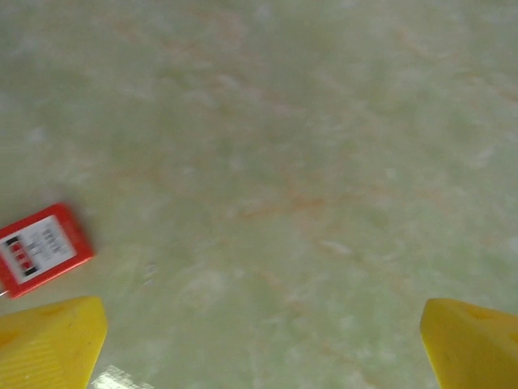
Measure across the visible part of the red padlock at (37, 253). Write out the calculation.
Physical size ≈ 3.8 cm
Edge pixels: (20, 220), (51, 279)
Apparent size = √((51 - 20)² + (279 - 220)²) = 67 px
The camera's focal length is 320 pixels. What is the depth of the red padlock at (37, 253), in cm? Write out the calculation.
Depth = focal length · physical size / apparent size = 320 · 3.8 / 67 = 18.1 cm
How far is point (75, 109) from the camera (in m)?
0.212
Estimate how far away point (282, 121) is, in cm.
26.0
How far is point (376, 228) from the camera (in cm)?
27.9
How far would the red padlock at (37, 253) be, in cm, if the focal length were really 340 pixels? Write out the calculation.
Depth = focal length · physical size / apparent size = 340 · 3.8 / 67 = 19.3 cm
